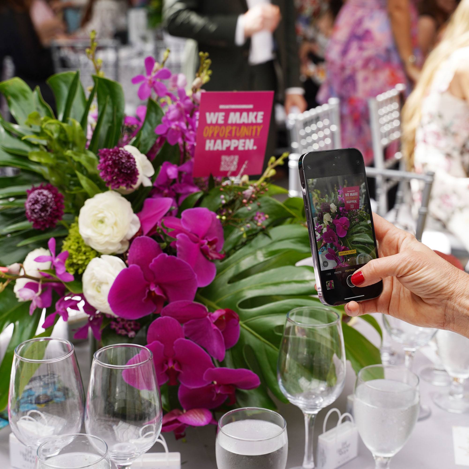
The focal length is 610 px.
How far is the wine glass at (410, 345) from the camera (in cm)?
106.2
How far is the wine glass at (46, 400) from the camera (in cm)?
73.4
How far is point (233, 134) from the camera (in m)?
1.029
